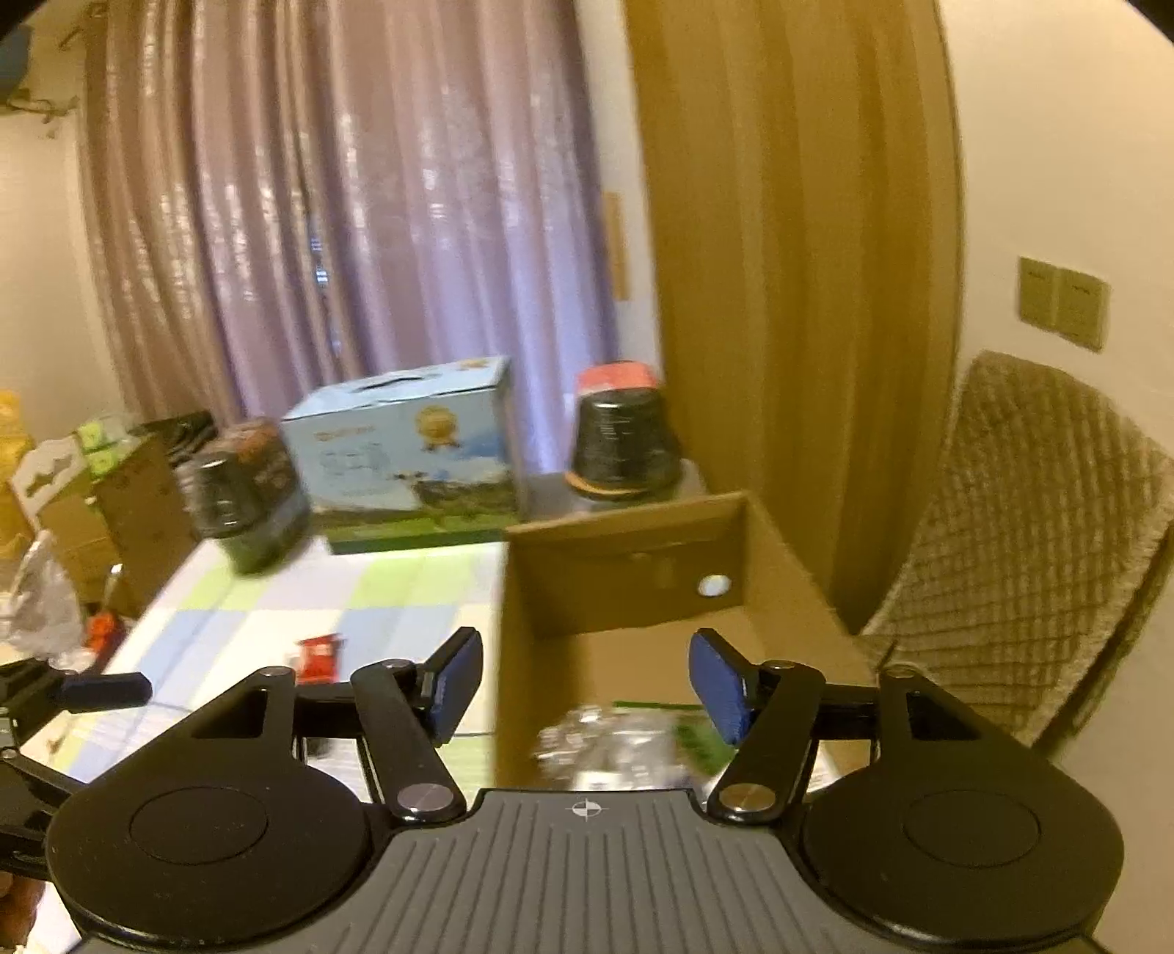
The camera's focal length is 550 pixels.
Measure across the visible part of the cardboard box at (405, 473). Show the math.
True size ≈ 21.7 cm
Edges: (392, 373), (415, 545)
Apparent size = sqrt((415 - 392)^2 + (545 - 373)^2) = 174 px
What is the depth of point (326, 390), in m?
0.663
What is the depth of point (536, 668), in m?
0.482
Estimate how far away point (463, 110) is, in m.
1.172
